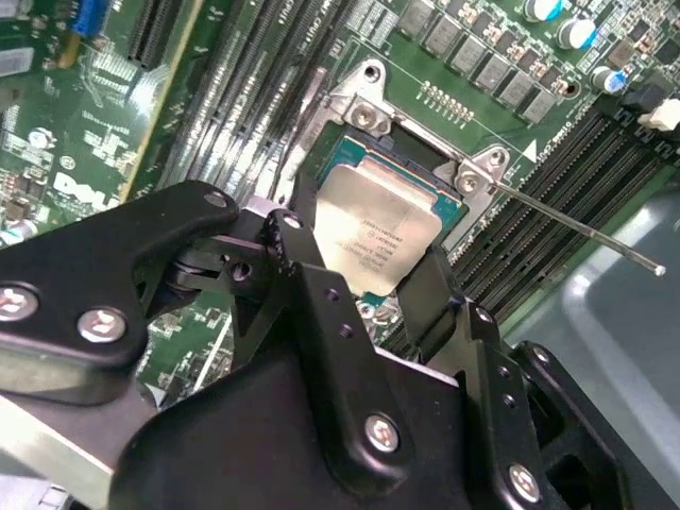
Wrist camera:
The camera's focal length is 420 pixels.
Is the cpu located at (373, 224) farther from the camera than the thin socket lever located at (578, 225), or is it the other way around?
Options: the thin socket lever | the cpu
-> the cpu
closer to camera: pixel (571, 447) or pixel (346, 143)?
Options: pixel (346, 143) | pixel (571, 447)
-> pixel (571, 447)
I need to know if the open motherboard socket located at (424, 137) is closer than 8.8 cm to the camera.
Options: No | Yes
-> No
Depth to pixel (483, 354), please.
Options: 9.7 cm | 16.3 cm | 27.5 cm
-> 9.7 cm
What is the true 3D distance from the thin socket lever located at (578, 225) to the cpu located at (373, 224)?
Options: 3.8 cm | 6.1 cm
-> 6.1 cm
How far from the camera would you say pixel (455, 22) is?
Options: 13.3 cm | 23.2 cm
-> 13.3 cm
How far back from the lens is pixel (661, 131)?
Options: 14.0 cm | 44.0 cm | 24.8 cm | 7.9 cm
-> 14.0 cm
